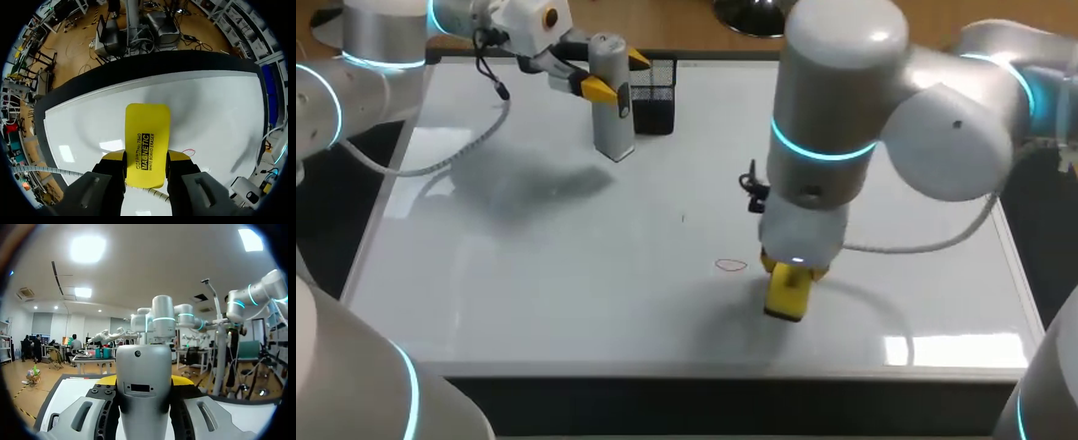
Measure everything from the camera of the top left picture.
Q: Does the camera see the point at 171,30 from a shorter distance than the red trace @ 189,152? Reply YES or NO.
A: NO
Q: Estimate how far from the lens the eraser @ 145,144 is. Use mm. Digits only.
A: 88
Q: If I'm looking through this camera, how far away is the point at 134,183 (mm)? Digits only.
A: 86
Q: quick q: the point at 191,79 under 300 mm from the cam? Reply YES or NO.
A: YES
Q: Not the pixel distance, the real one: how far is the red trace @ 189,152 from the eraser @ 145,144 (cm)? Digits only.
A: 13.0
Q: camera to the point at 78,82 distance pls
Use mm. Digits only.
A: 172
